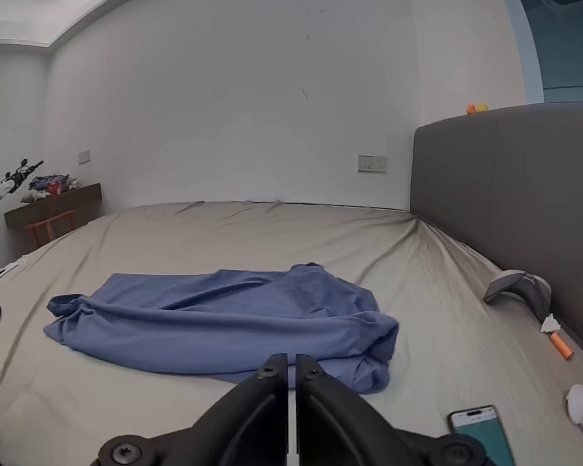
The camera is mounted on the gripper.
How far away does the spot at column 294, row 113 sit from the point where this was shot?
1.25 metres
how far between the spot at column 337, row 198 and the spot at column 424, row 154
0.56 metres
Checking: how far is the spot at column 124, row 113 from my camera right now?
1.29 metres
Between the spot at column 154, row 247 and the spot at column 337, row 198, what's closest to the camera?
the spot at column 154, row 247
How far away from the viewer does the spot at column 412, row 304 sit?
0.41 metres
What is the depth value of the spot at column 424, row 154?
1.08 metres
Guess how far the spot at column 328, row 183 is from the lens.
1.36 metres
